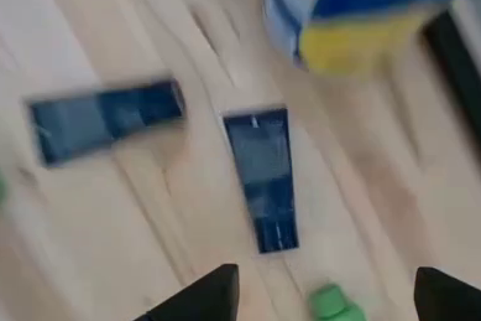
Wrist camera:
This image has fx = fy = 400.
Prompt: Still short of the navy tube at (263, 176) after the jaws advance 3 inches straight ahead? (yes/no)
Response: Yes.

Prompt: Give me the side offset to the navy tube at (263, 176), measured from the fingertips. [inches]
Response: 1.1 left

